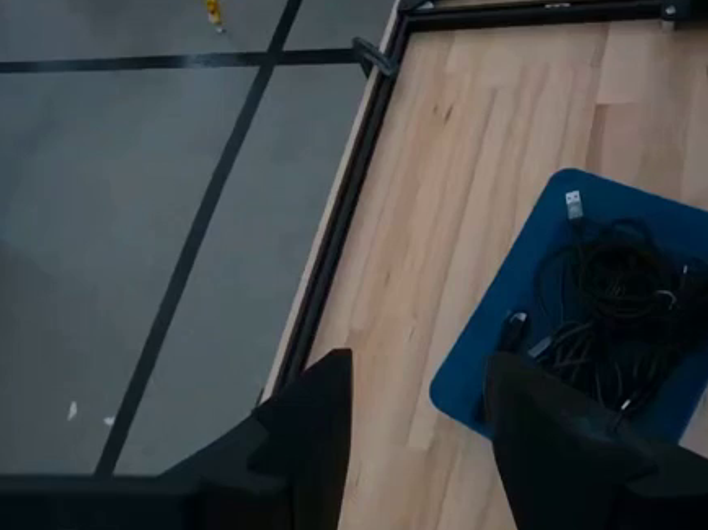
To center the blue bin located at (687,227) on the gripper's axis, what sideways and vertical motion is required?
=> 256 mm right and 50 mm down
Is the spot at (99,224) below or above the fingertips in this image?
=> Above
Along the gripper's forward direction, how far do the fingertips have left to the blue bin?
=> Roughly 352 mm
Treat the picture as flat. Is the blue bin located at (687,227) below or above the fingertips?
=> Above
